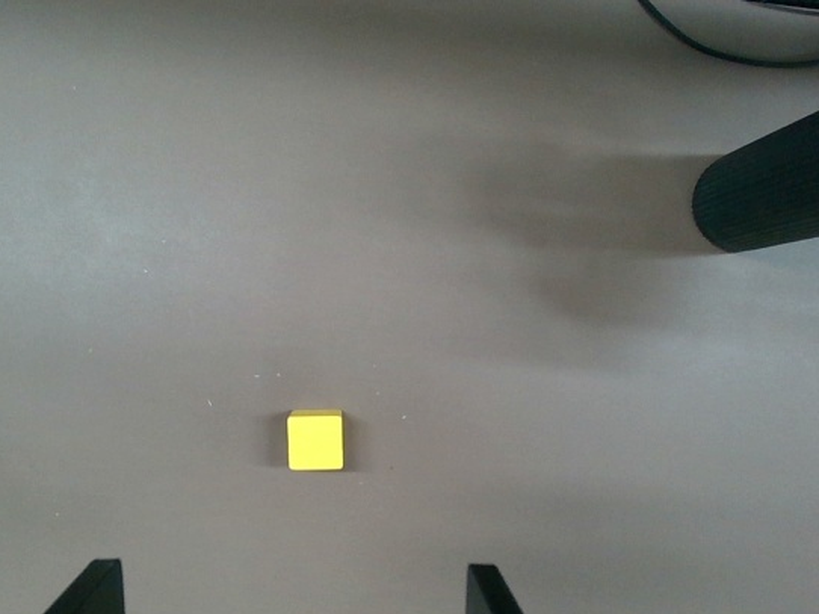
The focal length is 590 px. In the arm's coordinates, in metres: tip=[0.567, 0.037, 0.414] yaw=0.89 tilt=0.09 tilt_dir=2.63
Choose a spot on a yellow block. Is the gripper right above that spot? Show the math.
Yellow block: pixel (313, 431)
Spot straight below the gripper: (330, 419)
Offset right in the picture ≈ -0.015 m
Offset up in the picture ≈ -0.011 m
Picture right, in the arm's axes = (cos(yaw), sin(yaw)) = (cos(0.89), sin(0.89)) = (0.629, 0.777)
Picture up, in the arm's axes = (-sin(yaw), cos(yaw)) = (-0.777, 0.629)
Move = offset right × picture right + offset up × picture up = -0.015 × (0.629, 0.777) + (-0.011) × (-0.777, 0.629) = (-0.001, -0.019) m
New position = tip + move = (0.567, 0.037) + (-0.001, -0.019) = (0.566, 0.018) m
Distance to move = √((-0.001)² + (-0.019)²) = 0.019 m
Lined up (within 0.02 m)? 0.019 < 0.02, so yes
